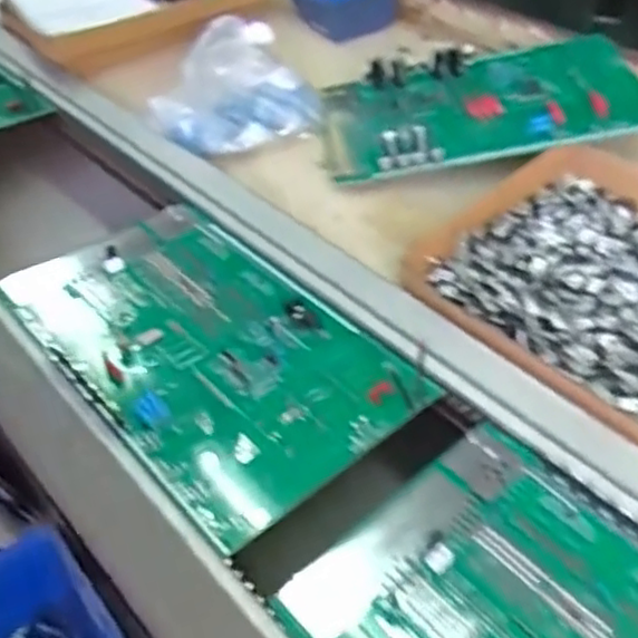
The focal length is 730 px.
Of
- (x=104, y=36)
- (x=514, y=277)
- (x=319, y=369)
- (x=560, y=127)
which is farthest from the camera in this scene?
(x=104, y=36)

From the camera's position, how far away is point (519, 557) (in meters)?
0.41

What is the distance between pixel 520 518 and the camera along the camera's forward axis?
43.1 cm

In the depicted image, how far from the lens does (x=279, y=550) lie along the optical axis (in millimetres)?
421

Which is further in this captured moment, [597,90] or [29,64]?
[29,64]

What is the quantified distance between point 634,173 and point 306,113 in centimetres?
33.6

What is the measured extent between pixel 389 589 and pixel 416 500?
57mm

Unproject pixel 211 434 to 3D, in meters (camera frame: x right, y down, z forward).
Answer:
(-0.070, 0.075, 0.481)

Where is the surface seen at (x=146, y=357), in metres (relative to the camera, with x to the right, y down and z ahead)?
(-0.127, 0.028, 0.538)

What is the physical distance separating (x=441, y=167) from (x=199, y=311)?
0.28 meters

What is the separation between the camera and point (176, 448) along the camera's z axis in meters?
0.47

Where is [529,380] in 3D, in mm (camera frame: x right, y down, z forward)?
(143, 41, 498)

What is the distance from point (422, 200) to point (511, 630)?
403mm

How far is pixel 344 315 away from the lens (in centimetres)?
56.4

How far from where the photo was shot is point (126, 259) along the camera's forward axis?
0.62m

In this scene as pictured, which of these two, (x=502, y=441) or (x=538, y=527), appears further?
(x=502, y=441)

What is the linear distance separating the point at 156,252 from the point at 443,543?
0.35 meters

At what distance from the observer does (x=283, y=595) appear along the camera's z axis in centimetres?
40.1

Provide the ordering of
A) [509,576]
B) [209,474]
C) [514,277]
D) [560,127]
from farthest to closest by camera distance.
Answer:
[560,127] > [514,277] > [209,474] > [509,576]

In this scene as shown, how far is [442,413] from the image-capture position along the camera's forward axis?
1.631 ft

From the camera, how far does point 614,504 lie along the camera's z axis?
433mm

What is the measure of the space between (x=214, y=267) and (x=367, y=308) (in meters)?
0.14
